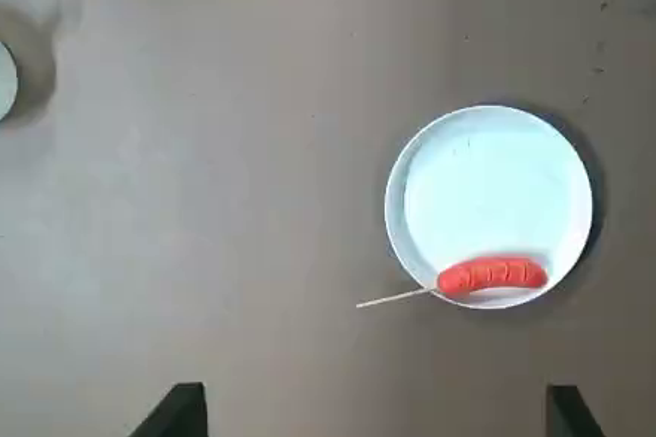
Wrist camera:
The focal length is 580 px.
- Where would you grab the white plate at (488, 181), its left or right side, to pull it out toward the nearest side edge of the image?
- Right.
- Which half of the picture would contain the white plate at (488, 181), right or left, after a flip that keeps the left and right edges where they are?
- Right.
